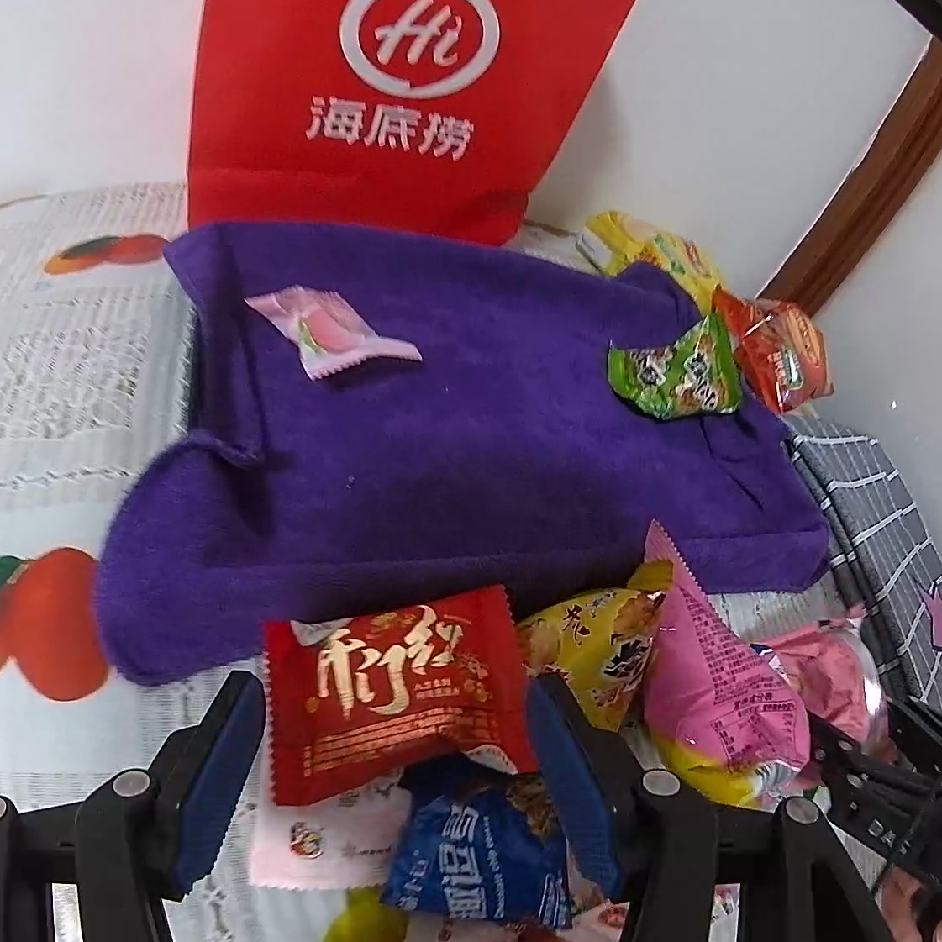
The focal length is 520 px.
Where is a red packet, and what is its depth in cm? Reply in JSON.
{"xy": [411, 684], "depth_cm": 12.5}
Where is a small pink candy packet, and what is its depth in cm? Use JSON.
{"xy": [331, 339], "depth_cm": 19.6}
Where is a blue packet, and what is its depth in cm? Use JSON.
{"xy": [481, 847], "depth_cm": 12.1}
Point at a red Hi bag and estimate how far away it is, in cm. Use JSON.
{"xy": [397, 145], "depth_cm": 23.1}
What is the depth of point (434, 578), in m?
0.148
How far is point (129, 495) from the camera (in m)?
0.133
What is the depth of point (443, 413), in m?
0.227
